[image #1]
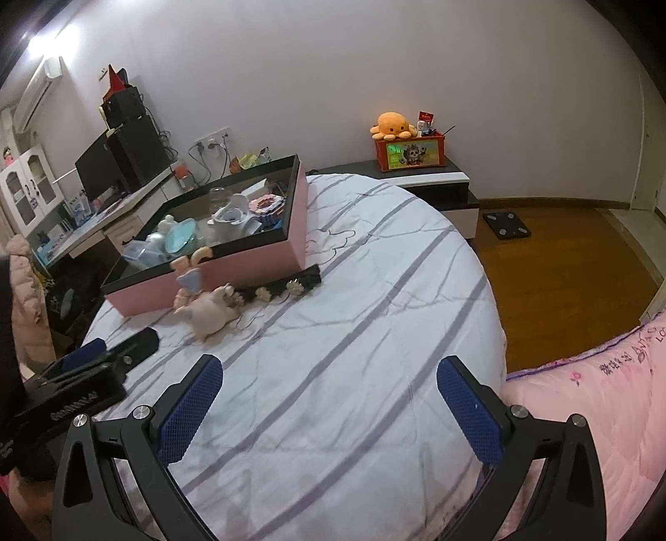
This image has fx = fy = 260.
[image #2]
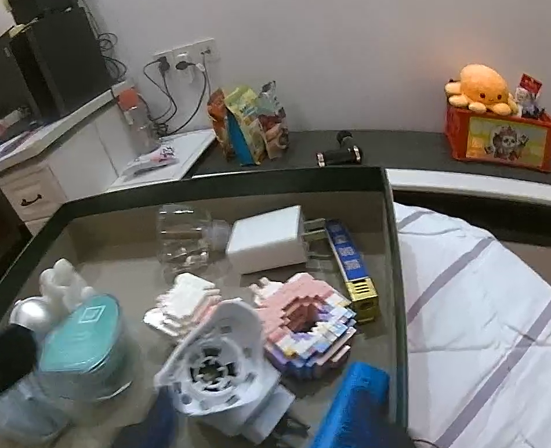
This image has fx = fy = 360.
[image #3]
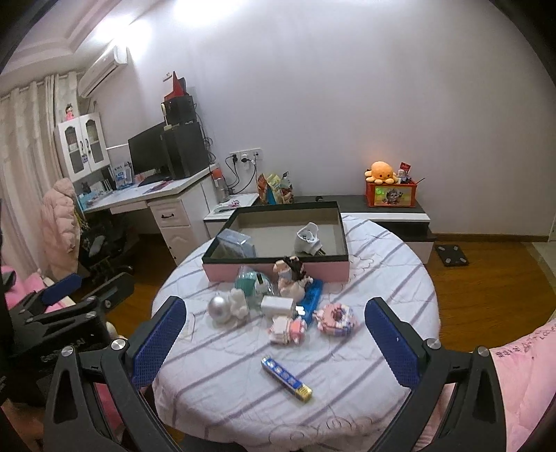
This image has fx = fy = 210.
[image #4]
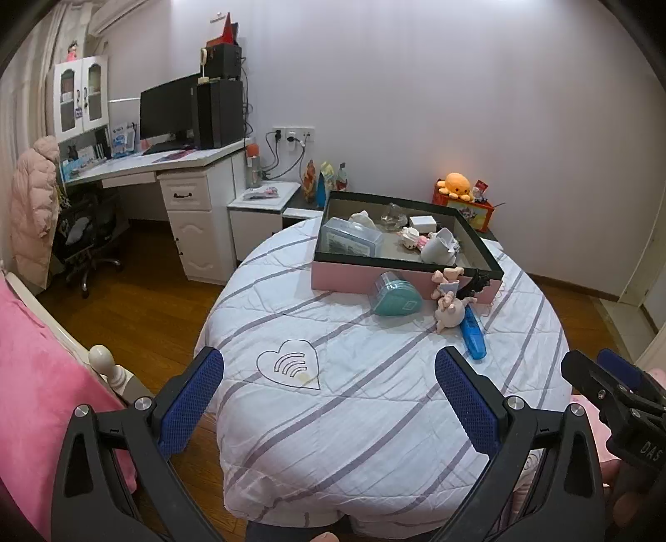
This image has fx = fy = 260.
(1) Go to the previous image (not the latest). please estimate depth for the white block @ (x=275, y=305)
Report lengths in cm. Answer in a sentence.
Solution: The depth at the white block @ (x=275, y=305) is 31.4 cm.
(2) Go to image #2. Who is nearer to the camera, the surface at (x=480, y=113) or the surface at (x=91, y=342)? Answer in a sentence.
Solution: The nearer to the camera, of the surface at (x=480, y=113) and the surface at (x=91, y=342), is the surface at (x=91, y=342).
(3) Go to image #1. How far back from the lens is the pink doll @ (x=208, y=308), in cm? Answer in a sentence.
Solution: The depth at the pink doll @ (x=208, y=308) is 21.3 cm.
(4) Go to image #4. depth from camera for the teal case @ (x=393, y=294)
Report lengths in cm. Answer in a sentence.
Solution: Measured from the camera, the teal case @ (x=393, y=294) is 29.9 cm away.
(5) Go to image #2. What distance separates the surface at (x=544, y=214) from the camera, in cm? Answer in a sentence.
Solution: From where the picture was taken, the surface at (x=544, y=214) is about 78.9 cm away.
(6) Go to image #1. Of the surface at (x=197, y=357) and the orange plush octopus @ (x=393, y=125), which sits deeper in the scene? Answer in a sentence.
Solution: Of the pair the surface at (x=197, y=357) and the orange plush octopus @ (x=393, y=125), the one farther out is the orange plush octopus @ (x=393, y=125).
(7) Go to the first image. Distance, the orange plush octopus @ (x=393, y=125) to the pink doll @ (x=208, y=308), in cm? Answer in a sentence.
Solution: Measured point to point, the orange plush octopus @ (x=393, y=125) and the pink doll @ (x=208, y=308) are 111.7 cm apart.
